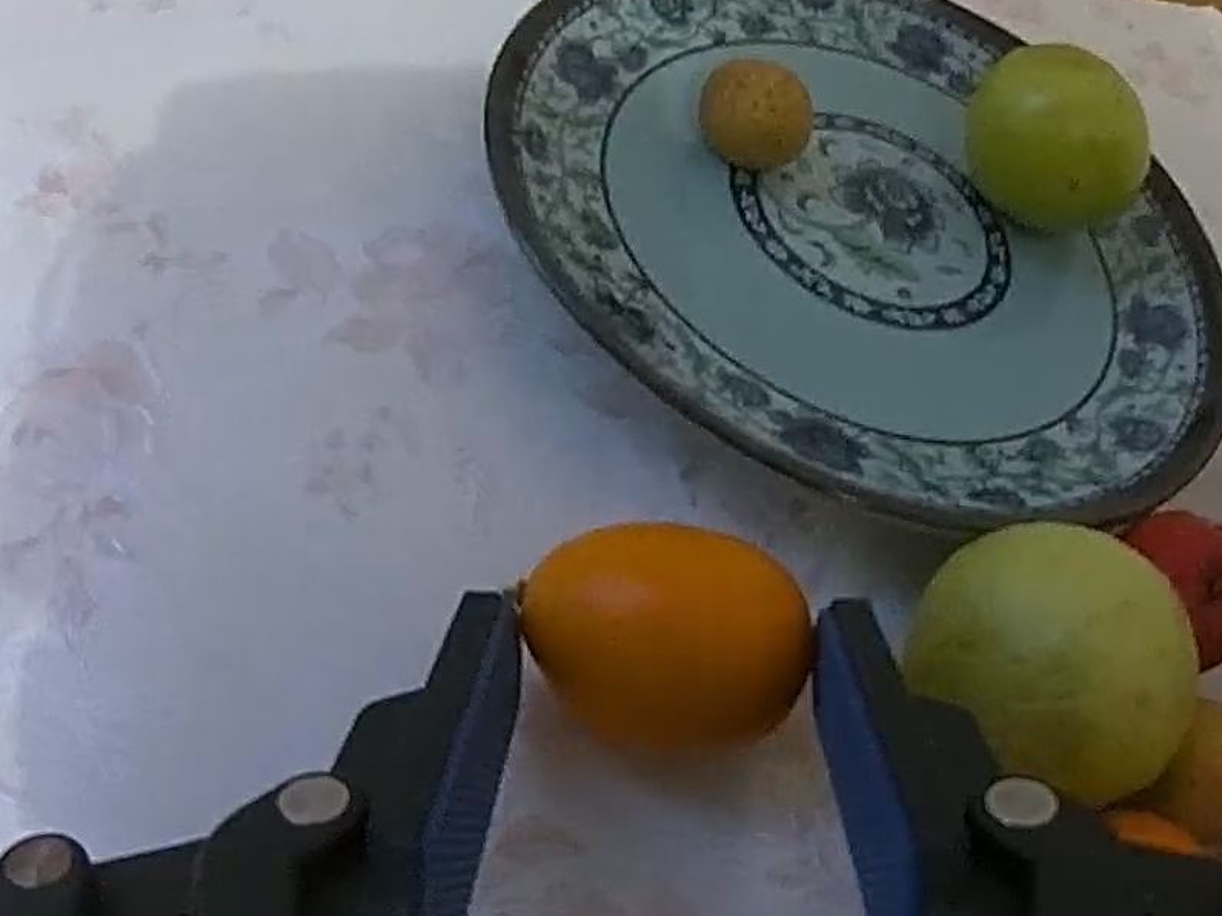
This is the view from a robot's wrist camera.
Q1. Toward the large pale green apple in the image: is the small yellow-brown fruit @ <757, 111> moved up or down?
(1) down
(2) up
A1. (1)

Q2. Given a 50 mm finger opening, is the small yellow-brown fruit @ <757, 111> too wide?
(1) Yes
(2) No
A2. (2)

Q3. which way should the large pale green apple move sideways to be horizontally centered in the image? select one please.
(1) left
(2) right
A3. (1)

Q4. Getting the large pale green apple to the small yellow-brown fruit @ <757, 111> means moving it which way on screen, right or left?
(1) right
(2) left
A4. (2)

Q5. Which way across the photo must the large pale green apple be dragged so that it reaches the oval orange fruit @ <669, 623>? Select right or left.
(1) left
(2) right
A5. (1)

Q6. Image question: is the oval orange fruit @ <669, 623> up or down from the small yellow-brown fruit @ <757, 111>?
(1) up
(2) down
A6. (2)

